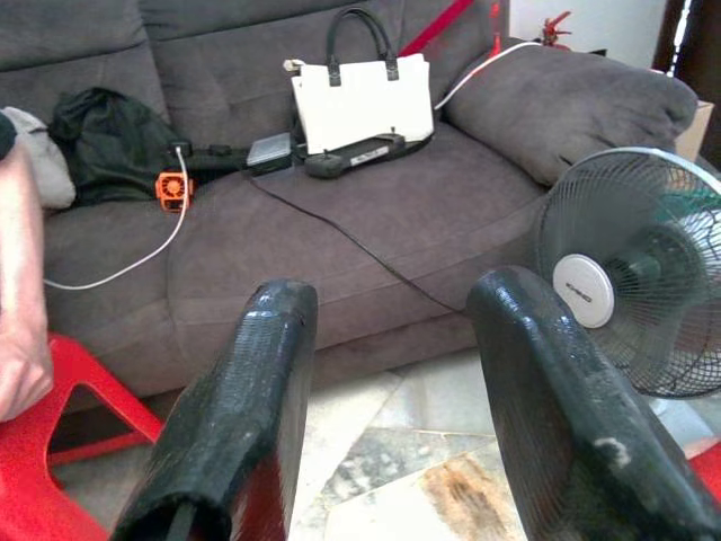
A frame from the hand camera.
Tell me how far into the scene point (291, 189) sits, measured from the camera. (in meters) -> 0.863 m or so.
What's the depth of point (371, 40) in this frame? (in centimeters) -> It's about 103.1 cm away.
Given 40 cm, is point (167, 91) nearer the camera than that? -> No
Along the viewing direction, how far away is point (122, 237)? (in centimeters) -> 84.7 cm, roughly.
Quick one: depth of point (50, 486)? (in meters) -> Estimated at 0.555 m.
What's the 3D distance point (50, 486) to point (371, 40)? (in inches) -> About 39.5 in, straight-line.
